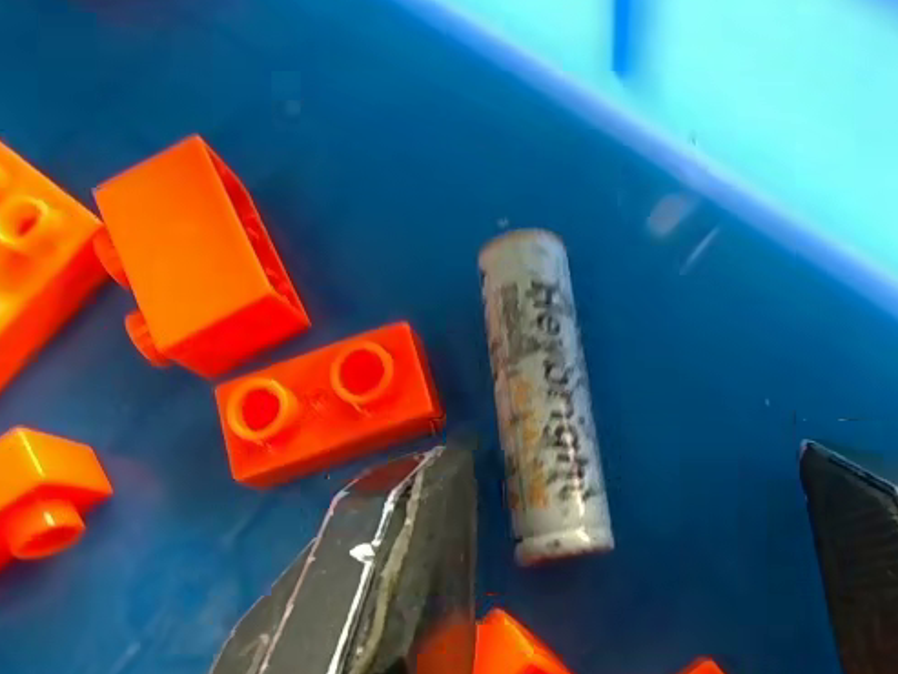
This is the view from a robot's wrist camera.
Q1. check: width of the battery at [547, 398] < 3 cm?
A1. yep

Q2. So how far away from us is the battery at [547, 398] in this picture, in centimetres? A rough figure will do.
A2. 10 cm

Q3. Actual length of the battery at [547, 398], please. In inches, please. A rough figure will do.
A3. 2 in

